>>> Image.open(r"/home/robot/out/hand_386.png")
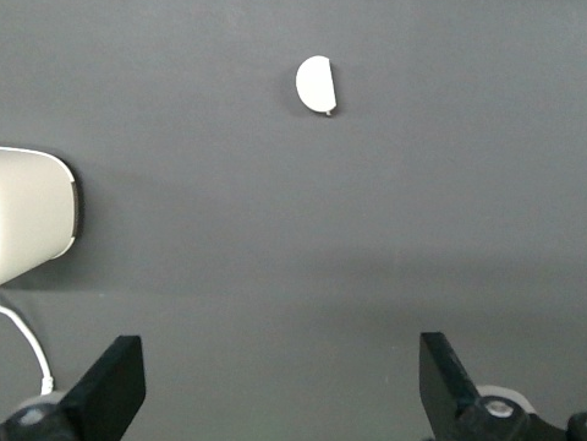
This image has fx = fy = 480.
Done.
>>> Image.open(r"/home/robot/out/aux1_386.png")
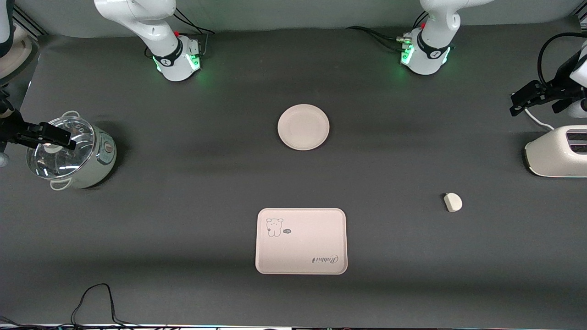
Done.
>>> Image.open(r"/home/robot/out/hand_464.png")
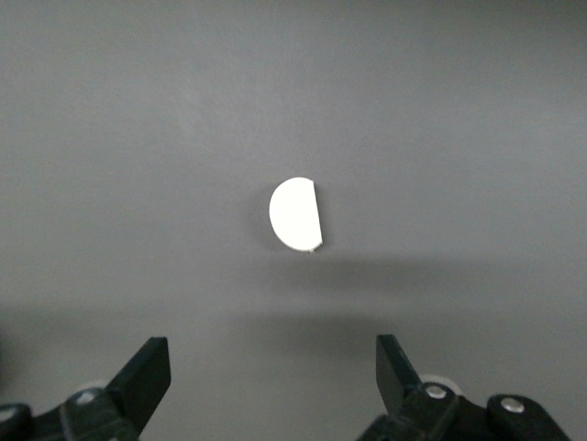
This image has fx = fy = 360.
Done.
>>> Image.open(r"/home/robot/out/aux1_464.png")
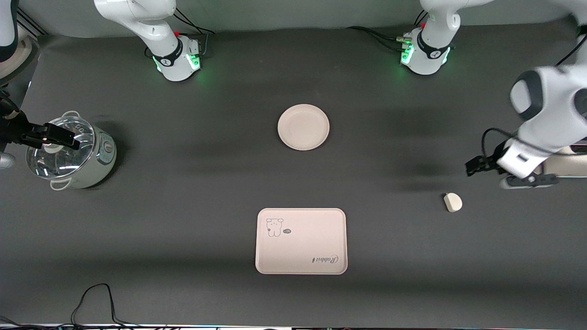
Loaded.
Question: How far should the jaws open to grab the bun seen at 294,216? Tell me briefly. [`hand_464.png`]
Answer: About 1.8 in, judging by the image.

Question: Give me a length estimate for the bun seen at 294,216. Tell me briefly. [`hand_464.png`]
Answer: Maybe 2.6 in.

